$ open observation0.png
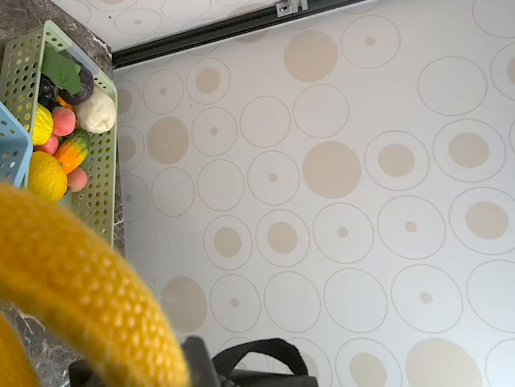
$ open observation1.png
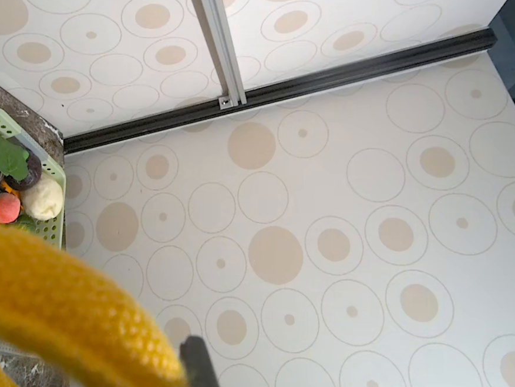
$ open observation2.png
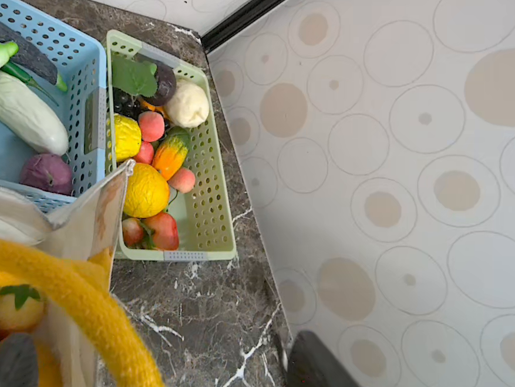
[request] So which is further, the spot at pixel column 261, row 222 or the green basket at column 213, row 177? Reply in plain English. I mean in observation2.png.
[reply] I think the spot at pixel column 261, row 222.
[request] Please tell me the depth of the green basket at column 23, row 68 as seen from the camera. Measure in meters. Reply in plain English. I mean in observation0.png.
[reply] It's about 0.472 m away.
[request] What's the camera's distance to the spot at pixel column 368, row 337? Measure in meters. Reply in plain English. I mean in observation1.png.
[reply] About 0.818 m.
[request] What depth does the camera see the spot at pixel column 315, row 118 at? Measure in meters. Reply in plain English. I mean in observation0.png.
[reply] The depth is 0.846 m.
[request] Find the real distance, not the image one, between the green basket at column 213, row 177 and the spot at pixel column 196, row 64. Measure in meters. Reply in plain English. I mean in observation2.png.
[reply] My estimate is 0.303 m.
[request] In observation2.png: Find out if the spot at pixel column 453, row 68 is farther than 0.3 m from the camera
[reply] Yes.
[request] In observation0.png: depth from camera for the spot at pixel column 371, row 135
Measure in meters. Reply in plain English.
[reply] About 0.830 m.
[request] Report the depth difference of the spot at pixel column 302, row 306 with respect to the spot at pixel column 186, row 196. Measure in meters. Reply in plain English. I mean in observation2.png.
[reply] About 0.226 m.
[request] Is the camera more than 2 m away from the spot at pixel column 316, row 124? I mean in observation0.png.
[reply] No.
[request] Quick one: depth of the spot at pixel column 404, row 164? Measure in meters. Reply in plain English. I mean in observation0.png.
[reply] 0.819 m or so.
